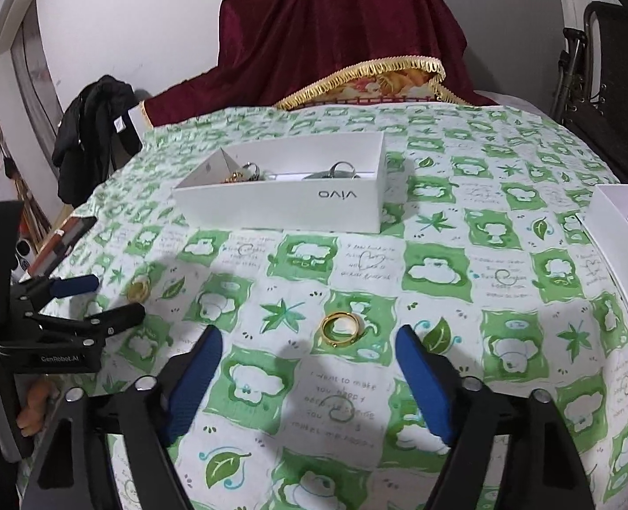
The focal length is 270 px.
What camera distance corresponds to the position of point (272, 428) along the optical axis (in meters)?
0.109

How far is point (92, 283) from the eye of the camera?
0.686 feet

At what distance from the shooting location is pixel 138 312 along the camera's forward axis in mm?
170

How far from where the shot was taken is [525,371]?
3.91 inches

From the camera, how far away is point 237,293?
178 mm

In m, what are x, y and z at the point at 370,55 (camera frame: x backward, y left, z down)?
(-0.371, -0.100, -0.350)

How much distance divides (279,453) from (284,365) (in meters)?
0.049

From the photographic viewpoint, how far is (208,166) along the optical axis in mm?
268

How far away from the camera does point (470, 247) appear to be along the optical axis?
0.167m

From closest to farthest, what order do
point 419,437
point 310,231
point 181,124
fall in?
point 419,437
point 310,231
point 181,124

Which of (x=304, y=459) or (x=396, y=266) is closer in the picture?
(x=304, y=459)

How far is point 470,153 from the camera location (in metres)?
0.255

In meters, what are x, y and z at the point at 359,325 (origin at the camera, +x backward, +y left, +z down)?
(-0.145, -0.026, 0.039)

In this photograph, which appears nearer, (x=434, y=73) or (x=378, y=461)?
(x=378, y=461)

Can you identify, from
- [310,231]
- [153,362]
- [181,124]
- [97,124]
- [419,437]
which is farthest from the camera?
[97,124]

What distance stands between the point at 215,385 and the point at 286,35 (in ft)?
1.787

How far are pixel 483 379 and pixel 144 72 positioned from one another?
4.268ft

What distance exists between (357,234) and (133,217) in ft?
0.937

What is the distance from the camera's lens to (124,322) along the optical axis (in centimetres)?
15.5

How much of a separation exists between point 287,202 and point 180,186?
0.118 meters

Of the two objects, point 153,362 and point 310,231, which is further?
point 310,231

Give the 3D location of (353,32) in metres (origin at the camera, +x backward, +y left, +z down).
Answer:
(-0.352, -0.071, -0.391)

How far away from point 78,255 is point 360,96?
55.7 cm
